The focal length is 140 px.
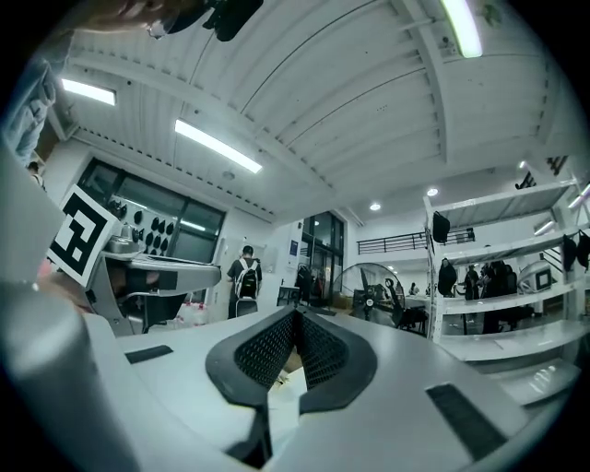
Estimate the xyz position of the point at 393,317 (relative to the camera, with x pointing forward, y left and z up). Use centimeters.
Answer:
(108.0, -93.8, -75.3)

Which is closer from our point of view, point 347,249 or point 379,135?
point 379,135

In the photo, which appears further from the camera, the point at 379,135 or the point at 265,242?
the point at 265,242

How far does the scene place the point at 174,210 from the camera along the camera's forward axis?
7.893 ft

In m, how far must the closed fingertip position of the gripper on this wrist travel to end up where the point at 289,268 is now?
3.934

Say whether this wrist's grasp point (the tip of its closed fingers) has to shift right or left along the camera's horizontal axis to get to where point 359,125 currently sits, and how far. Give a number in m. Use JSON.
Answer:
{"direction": "right", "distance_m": 0.739}

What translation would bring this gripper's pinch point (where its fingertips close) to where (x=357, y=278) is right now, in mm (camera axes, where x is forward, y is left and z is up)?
(1217, -630, -347)

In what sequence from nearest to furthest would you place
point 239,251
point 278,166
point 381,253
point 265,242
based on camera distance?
point 278,166, point 239,251, point 265,242, point 381,253

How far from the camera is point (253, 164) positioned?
1.648 m

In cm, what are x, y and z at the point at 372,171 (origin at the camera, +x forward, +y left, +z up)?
(188.0, -119.7, 106.6)

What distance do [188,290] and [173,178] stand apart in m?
3.375

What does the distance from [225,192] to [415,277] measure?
7.689 meters

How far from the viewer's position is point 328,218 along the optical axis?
6.661m

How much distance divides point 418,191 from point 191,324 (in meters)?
8.176

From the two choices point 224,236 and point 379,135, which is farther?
point 224,236

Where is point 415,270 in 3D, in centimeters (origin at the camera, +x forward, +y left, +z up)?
(505.5, -535.5, -139.1)

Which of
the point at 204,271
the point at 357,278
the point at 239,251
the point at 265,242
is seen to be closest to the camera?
the point at 204,271

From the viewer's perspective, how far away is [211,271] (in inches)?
5.69

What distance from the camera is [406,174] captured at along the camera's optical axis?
162.1 cm

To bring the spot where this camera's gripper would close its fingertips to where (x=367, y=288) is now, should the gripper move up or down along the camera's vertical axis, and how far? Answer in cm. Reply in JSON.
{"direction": "down", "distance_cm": 42.5}

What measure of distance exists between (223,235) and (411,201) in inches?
295.18

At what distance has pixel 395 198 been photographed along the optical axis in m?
5.373

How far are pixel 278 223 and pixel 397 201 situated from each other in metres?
5.648

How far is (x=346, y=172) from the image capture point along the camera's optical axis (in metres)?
2.037

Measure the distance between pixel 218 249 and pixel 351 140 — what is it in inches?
118.66

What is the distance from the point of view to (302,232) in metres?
4.916

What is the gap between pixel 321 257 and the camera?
5.686m
